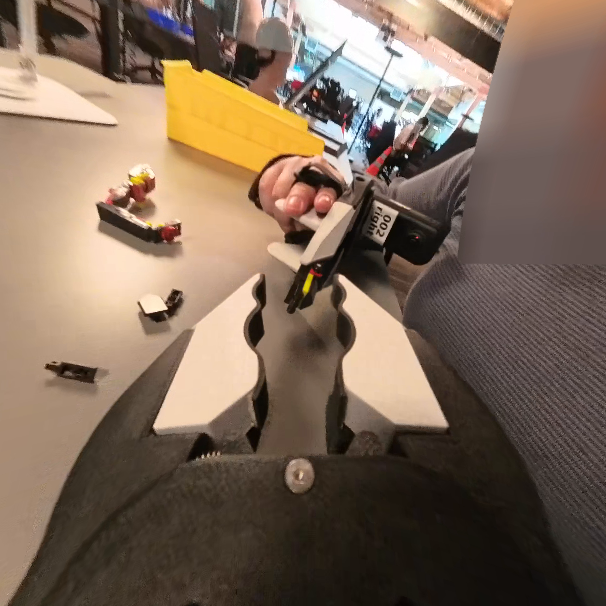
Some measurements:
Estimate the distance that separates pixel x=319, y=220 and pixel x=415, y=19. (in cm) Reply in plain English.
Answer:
Pixel x=319, y=220 and pixel x=415, y=19 are 603.3 centimetres apart.
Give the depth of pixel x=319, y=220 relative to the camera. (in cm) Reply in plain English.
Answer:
The range from the camera to pixel x=319, y=220 is 18.3 centimetres.
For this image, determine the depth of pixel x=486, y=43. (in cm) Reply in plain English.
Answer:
Pixel x=486, y=43 has a depth from the camera of 401.3 centimetres.
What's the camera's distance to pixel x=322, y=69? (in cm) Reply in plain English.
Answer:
The z-distance from the camera to pixel x=322, y=69 is 96.5 centimetres.
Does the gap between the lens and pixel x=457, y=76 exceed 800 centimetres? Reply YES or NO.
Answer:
NO
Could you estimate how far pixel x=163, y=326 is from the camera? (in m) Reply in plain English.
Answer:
The z-distance from the camera to pixel x=163, y=326 is 0.181 metres.
